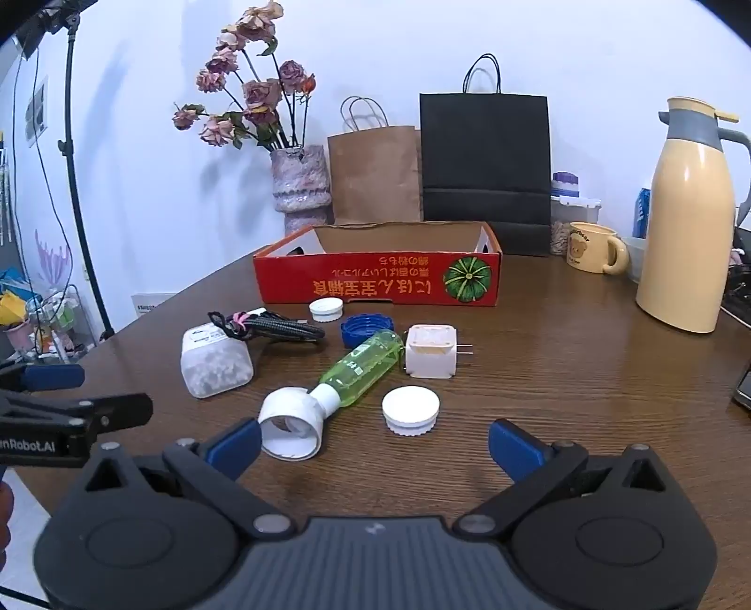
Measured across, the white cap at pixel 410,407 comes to 0.039 m.
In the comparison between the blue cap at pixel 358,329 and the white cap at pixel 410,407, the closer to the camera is the white cap.
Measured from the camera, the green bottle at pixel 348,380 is 0.260 m away.
